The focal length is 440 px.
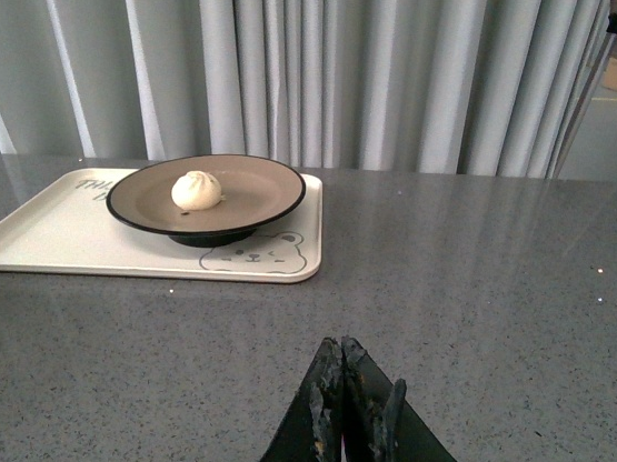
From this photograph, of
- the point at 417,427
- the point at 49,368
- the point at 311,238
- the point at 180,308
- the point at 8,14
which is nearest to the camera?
the point at 417,427

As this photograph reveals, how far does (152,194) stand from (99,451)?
0.323 metres

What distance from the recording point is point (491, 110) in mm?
665

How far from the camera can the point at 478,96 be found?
676 millimetres

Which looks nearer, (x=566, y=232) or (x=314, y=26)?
(x=566, y=232)

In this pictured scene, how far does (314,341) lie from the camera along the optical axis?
14.03 inches

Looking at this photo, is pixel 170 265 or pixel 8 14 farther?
pixel 8 14

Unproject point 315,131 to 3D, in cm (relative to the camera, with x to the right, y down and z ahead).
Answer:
(1.0, -15.4, 69.5)

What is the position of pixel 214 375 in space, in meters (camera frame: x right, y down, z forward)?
(-0.070, 0.107, 0.320)

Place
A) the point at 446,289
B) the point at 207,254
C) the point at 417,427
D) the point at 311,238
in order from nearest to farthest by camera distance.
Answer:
the point at 417,427 < the point at 446,289 < the point at 207,254 < the point at 311,238

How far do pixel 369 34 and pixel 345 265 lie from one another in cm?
36.7

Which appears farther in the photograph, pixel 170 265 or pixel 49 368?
pixel 170 265

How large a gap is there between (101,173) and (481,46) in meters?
0.581

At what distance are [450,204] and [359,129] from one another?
0.198 meters

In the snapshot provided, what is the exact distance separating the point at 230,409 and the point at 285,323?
96 millimetres

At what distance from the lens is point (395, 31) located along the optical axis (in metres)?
0.621

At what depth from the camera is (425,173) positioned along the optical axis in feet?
2.310

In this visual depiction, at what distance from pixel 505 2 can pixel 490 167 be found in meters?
0.229

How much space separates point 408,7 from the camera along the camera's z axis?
0.615 meters

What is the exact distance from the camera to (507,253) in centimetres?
49.5

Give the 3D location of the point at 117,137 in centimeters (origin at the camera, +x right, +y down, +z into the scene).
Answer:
(-32.5, -16.0, 74.6)

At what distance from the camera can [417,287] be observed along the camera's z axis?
43.2 cm

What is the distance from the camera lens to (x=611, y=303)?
0.419 metres
